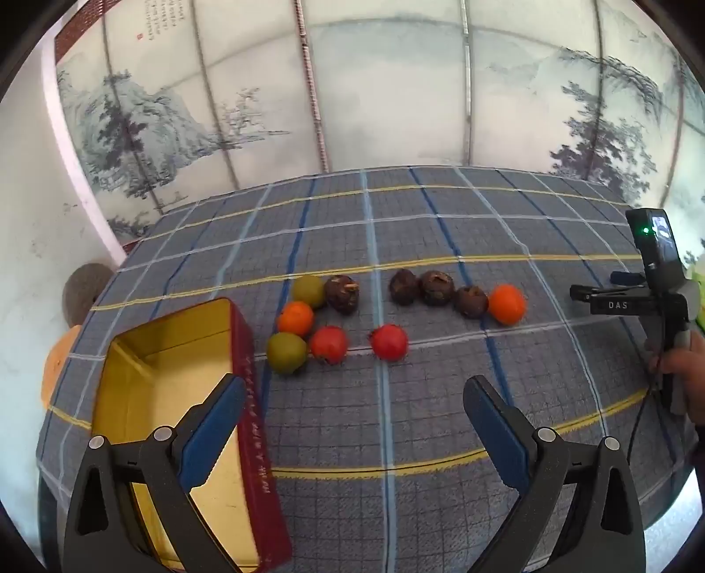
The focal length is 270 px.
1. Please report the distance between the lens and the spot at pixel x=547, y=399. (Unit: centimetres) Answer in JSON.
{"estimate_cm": 18.4}
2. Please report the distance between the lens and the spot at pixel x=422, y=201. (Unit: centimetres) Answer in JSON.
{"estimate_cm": 42.9}
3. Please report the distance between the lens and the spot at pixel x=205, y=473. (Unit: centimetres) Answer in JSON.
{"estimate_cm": 6.3}
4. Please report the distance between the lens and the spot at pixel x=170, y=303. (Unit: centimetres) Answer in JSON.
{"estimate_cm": 33.3}
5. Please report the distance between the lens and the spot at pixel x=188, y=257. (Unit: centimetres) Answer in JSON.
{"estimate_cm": 40.8}
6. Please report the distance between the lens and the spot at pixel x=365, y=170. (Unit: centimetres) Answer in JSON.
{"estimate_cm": 55.2}
